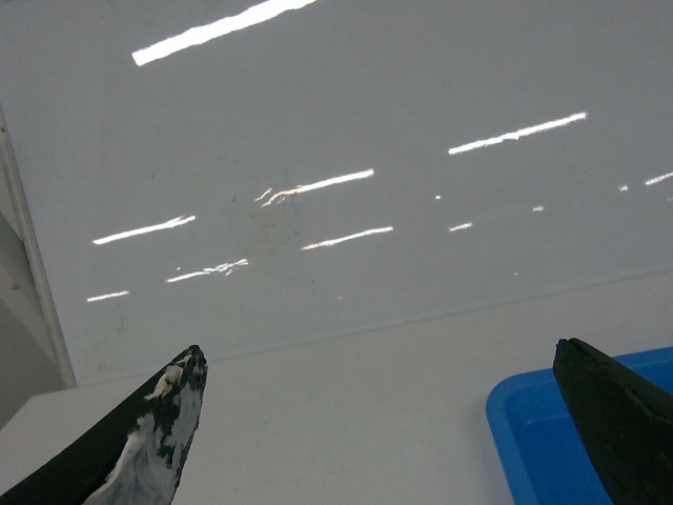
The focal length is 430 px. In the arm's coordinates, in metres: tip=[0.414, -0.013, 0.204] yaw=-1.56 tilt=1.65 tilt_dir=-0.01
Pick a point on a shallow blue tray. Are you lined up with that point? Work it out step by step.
Shallow blue tray: at (522, 423)
Going straight down, the gripper lands: below the image
Error right in the image ≈ 0.071 m
Error up in the image ≈ 0.153 m
Image right, in the arm's axes = (cos(yaw), sin(yaw)) = (cos(-1.56), sin(-1.56)) = (0.011, -1.000)
Image up, in the arm's axes = (-sin(yaw), cos(yaw)) = (1.000, 0.011)
Move = error right × image right + error up × image up = 0.071 × (0.011, -1.000) + 0.153 × (1.000, 0.011) = (0.154, -0.069) m
Target = tip + move = (0.414, -0.013) + (0.154, -0.069) = (0.568, -0.082) m
Distance to move = √(0.154² + (-0.069)²) = 0.169 m
Lined up (within 0.02 m)? 0.169 ≥ 0.02, so no
